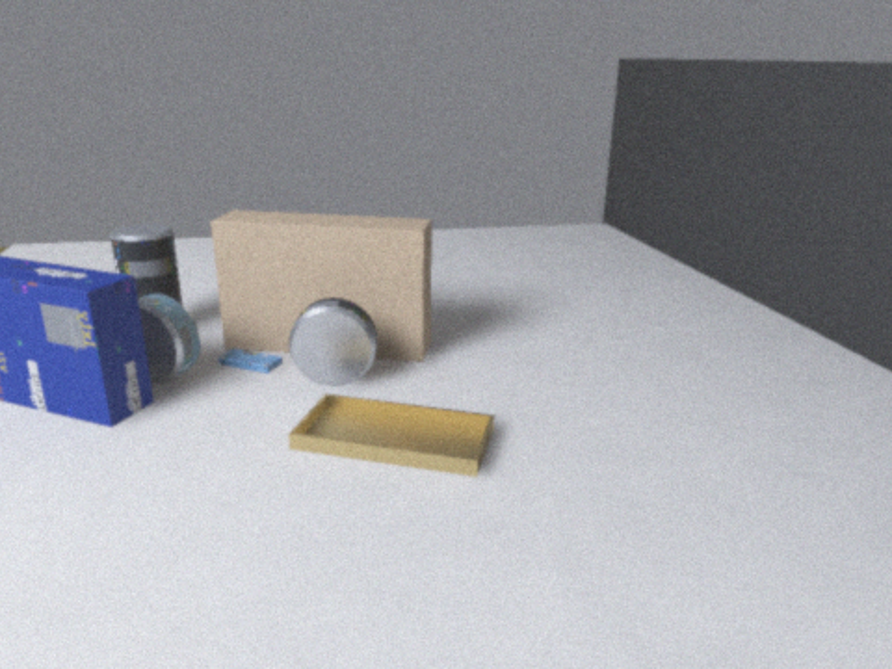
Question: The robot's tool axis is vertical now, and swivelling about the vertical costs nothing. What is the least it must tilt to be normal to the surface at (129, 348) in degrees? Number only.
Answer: 90

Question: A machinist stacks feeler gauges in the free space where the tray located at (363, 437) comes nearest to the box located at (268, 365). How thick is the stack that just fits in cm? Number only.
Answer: 10.1

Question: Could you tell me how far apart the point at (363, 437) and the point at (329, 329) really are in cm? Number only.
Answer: 12.5

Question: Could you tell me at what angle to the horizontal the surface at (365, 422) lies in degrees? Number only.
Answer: 0

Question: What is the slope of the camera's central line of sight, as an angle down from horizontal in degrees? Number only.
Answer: 22

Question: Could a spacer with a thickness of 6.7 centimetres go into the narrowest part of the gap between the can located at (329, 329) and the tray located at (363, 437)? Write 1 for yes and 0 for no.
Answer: 0

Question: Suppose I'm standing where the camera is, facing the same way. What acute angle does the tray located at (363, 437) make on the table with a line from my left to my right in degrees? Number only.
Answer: 14

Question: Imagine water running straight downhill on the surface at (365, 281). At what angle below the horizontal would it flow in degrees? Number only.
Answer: 90

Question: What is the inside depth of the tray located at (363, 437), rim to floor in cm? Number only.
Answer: 1.1

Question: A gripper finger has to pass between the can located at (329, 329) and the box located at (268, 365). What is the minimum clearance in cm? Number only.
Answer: 3.5

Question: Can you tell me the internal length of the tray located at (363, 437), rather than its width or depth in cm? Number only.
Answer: 15.4

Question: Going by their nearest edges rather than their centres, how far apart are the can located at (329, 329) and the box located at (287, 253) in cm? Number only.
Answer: 3.7

